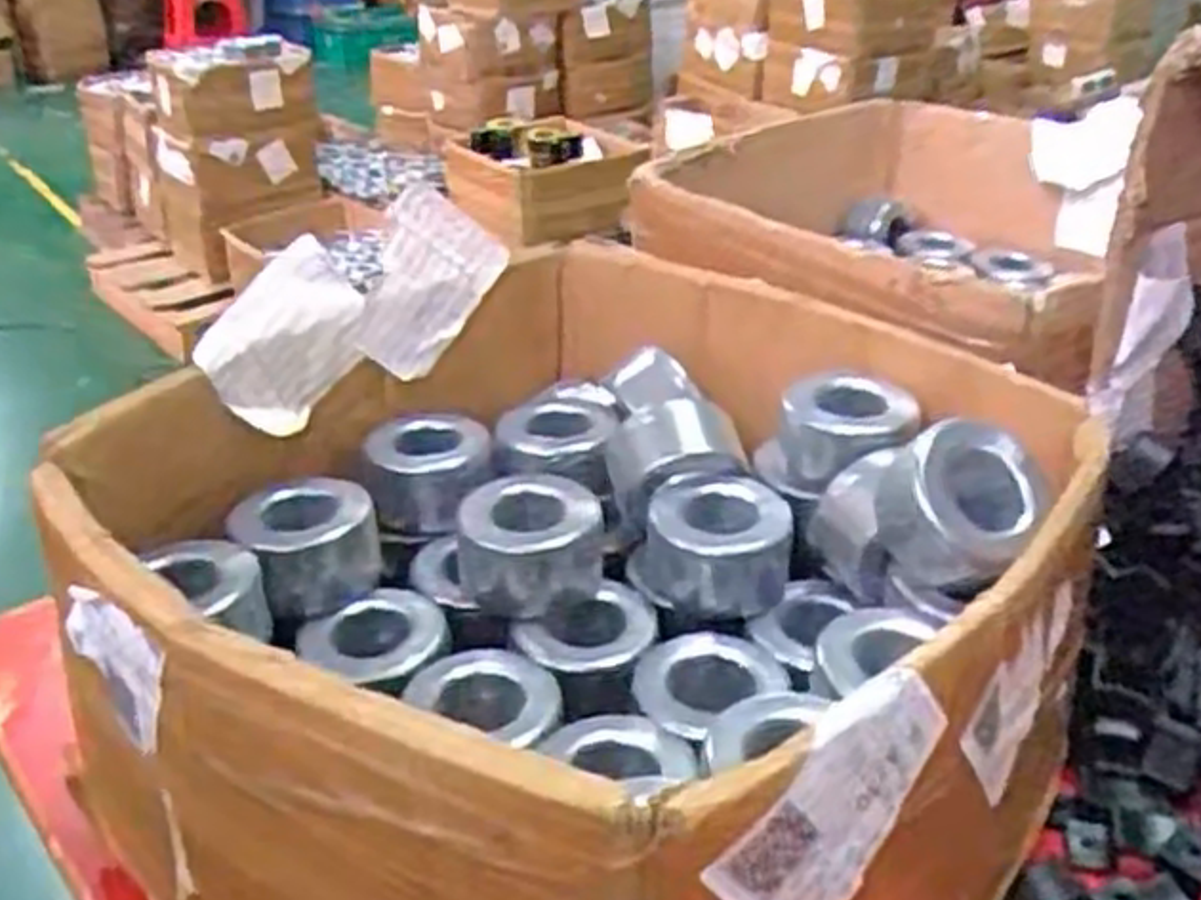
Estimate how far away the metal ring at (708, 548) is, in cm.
54.1
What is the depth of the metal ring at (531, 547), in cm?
54.4
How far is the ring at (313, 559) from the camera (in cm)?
53.6
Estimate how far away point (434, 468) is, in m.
0.57
